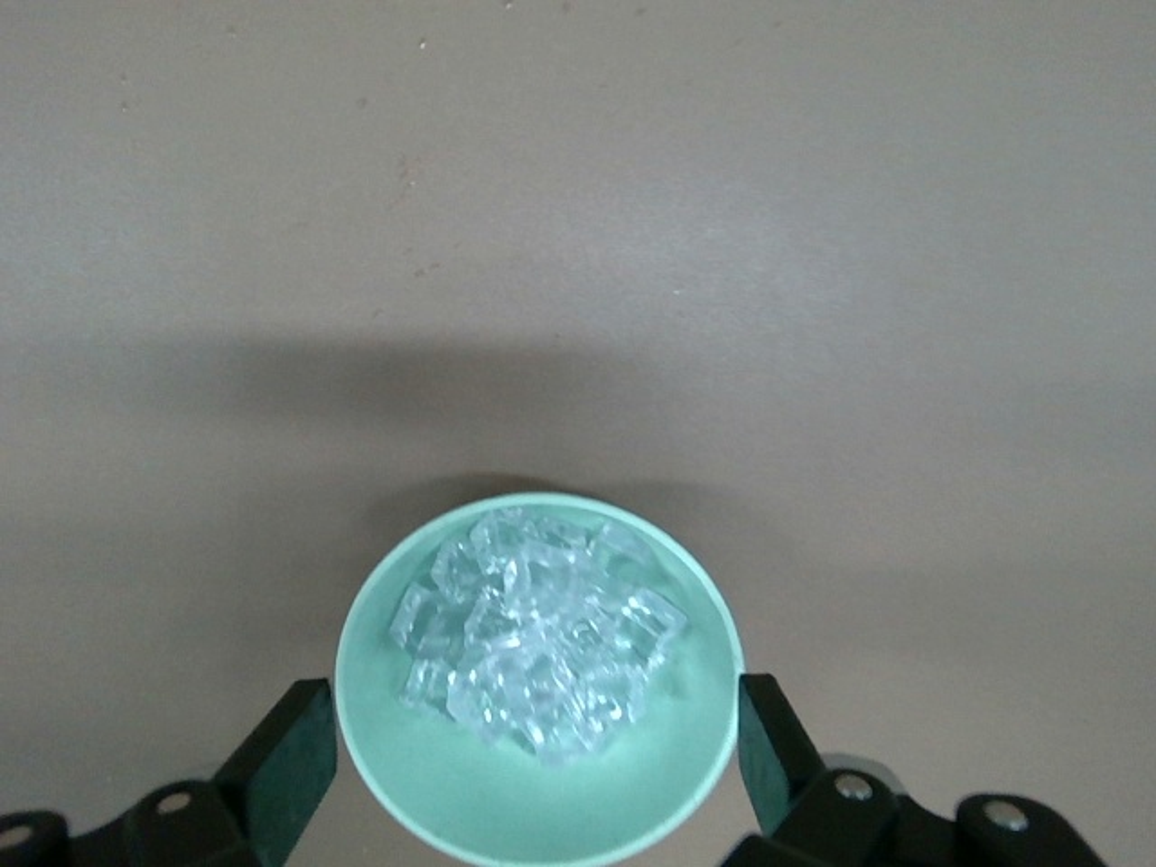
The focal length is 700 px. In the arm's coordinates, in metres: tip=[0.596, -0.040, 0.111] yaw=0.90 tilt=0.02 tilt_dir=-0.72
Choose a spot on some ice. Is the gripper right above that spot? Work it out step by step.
Ice: at (539, 636)
Where the gripper would land: (549, 570)
Offset right in the image ≈ -0.004 m
Offset up in the image ≈ -0.025 m
Image right, in the arm's axes = (cos(yaw), sin(yaw)) = (cos(0.90), sin(0.90)) = (0.622, 0.783)
Image up, in the arm's axes = (-sin(yaw), cos(yaw)) = (-0.783, 0.622)
Move = offset right · image right + offset up · image up = -0.004 · (0.622, 0.783) + (-0.025) · (-0.783, 0.622) = (0.017, -0.019) m
New position = tip + move = (0.596, -0.040) + (0.017, -0.019) = (0.613, -0.059) m
Distance to move = √(0.017² + (-0.019)²) = 0.025 m
Lined up (within 0.02 m)? 0.025 ≥ 0.02, so no
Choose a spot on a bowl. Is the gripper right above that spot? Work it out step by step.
Bowl: at (488, 804)
Where the gripper would land: (549, 570)
Offset right in the image ≈ -0.024 m
Offset up in the image ≈ -0.088 m
Image right, in the arm's axes = (cos(yaw), sin(yaw)) = (cos(0.90), sin(0.90)) = (0.622, 0.783)
Image up, in the arm's axes = (-sin(yaw), cos(yaw)) = (-0.783, 0.622)
Move = offset right · image right + offset up · image up = -0.024 · (0.622, 0.783) + (-0.088) · (-0.783, 0.622) = (0.054, -0.074) m
New position = tip + move = (0.596, -0.040) + (0.054, -0.074) = (0.650, -0.114) m
Distance to move = √(0.054² + (-0.074)²) = 0.092 m
Lined up (within 0.02 m)? 0.092 ≥ 0.02, so no
